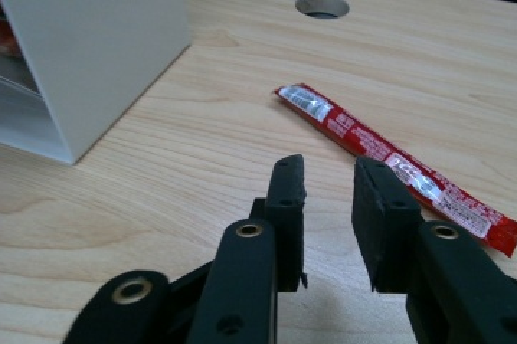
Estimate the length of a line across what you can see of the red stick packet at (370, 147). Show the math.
Physical span ≈ 14.8 cm
Edges: (279, 88), (516, 244)
Span in the image = √((516 − 279)² + (244 − 88)²) = 284 px
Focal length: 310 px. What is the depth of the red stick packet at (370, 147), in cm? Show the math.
Depth = focal length × physical span ÷ span in the image = 310 × 14.8 ÷ 284 = 16.2 cm
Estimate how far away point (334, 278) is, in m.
0.133
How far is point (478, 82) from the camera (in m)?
0.227
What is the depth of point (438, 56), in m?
0.245
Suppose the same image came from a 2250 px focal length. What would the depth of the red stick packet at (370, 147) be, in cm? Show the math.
Depth = focal length × physical span ÷ span in the image = 2250 × 14.8 ÷ 284 = 117.3 cm
